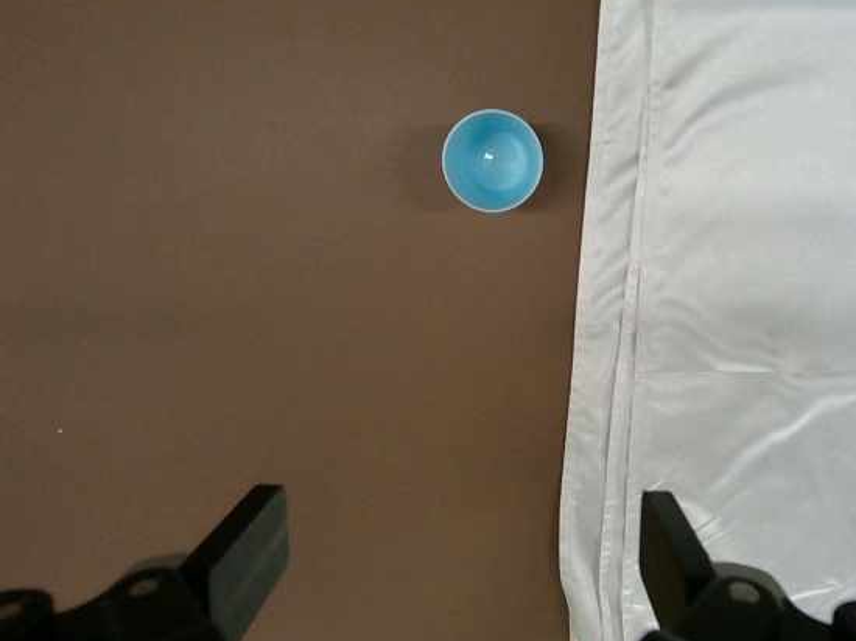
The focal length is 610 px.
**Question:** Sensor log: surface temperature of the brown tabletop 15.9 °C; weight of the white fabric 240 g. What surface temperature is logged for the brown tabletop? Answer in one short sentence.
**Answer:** The logged surface temperature of the brown tabletop is 15.9 °C.

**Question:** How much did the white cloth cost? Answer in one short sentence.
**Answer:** I can't tell from the photo what the white cloth cost.

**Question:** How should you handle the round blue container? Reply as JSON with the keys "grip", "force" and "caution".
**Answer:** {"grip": "close the jaws around opposite sides of it", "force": "gentle", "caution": "keep it upright and avoid tipping it"}

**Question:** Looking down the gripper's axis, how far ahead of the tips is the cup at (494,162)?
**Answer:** In the pointing direction, the distance still to close between the jaws and the cup at (494,162) is 37.8 cm.

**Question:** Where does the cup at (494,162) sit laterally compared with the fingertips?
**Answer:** I need to move sideways to line up with the cup at (494,162), and the move is 0.2 cm right.

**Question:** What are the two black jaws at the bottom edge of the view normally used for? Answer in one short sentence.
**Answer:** They are normally used for gripping and holding objects.

